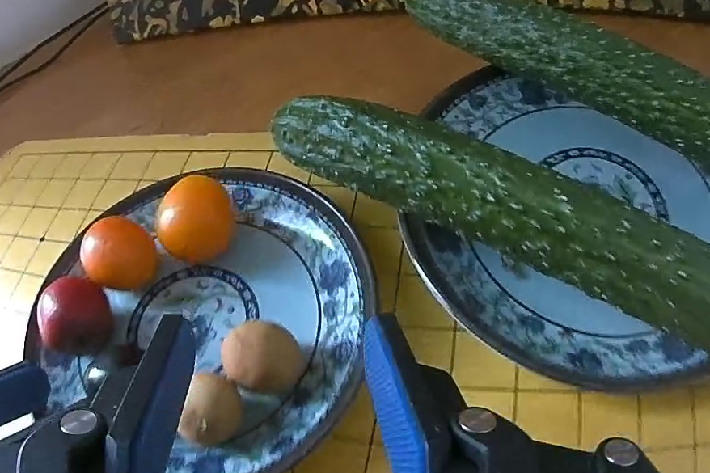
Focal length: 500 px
Input: Grasp planning: width of the orange located at (x=197, y=215)? No need to be exact. Don't use digits.
Output: Thirty-one millimetres
Input: Estimate the camera's range to the orange located at (x=197, y=215). No need to be exact. Don't use digits.
Output: One hundred ninety-one millimetres
Input: Tell me the distance between the camera and the red apple located at (x=76, y=321). No need to be exact. Don't use digits.
Output: One hundred seventy-six millimetres
